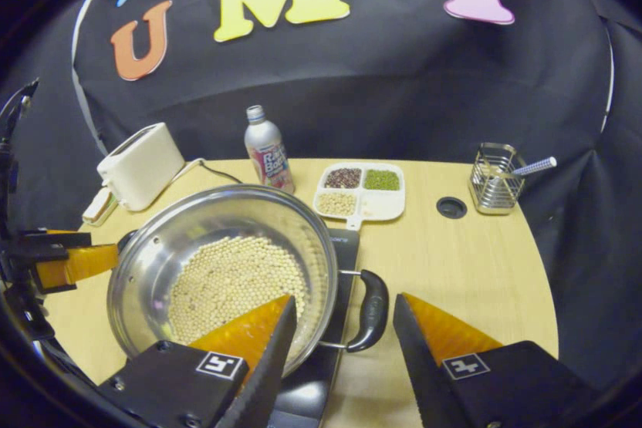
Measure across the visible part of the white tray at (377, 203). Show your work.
Physical span ~ 16.2 cm
Edge pixels: (314, 196), (404, 196)
Apparent span = 404 - 314 = 90 px
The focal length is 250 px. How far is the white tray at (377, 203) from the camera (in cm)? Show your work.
Distance = focal length * physical span / apparent span = 250 * 16.2 / 90 = 45.0 cm
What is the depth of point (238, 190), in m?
0.272
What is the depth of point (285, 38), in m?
0.449
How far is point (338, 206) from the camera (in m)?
0.430
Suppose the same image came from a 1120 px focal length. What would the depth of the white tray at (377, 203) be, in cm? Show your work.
Distance = focal length * physical span / apparent span = 1120 * 16.2 / 90 = 201.6 cm
